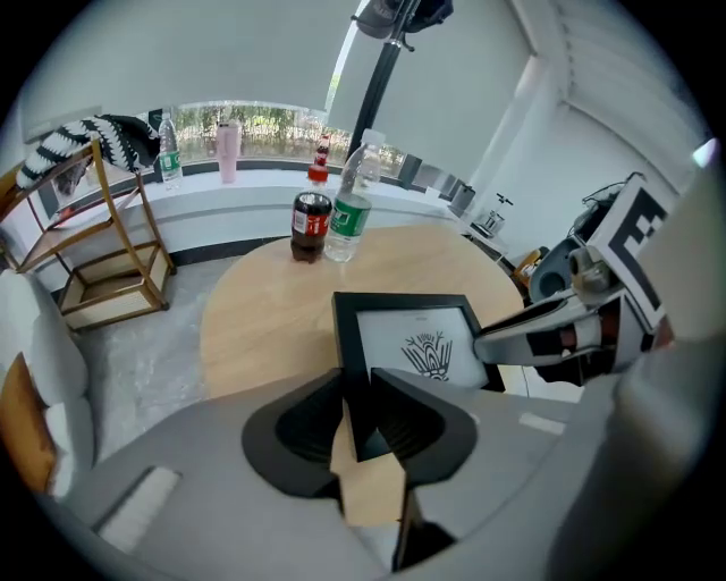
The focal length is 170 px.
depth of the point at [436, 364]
5.4 in
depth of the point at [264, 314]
8.7 in
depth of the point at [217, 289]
8.5 in
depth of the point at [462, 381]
5.2 in
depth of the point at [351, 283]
12.3 in
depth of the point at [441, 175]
63.2 in
